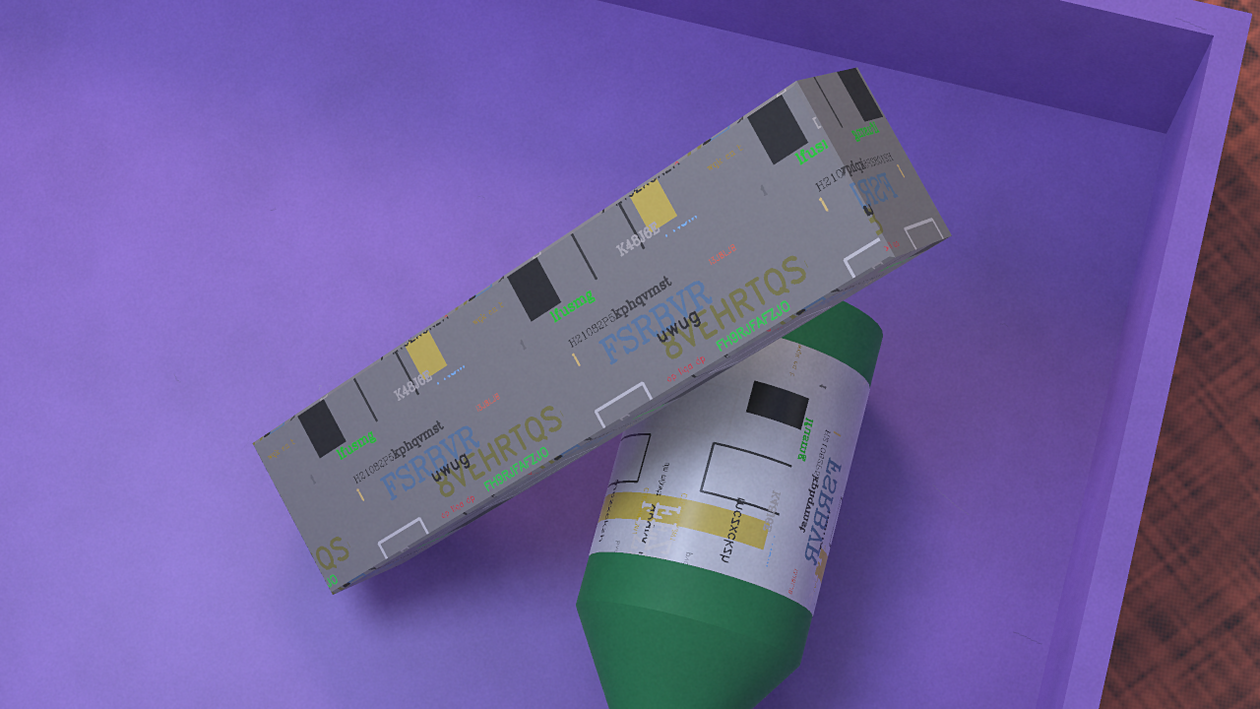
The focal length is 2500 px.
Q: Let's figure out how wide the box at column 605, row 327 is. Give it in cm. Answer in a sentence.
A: The box at column 605, row 327 is roughly 4.7 centimetres across.
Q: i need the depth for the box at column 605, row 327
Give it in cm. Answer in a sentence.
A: The box at column 605, row 327 sits 59.2 centimetres from the camera.
